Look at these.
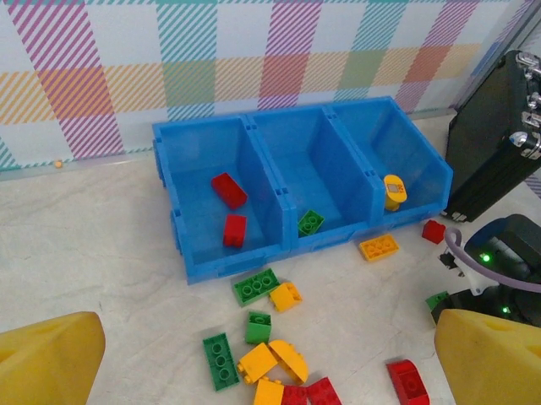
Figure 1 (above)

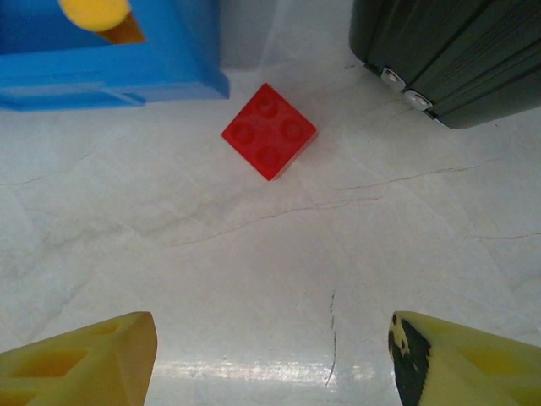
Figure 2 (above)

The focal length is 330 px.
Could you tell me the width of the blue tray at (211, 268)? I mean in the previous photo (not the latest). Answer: 249 millimeters.
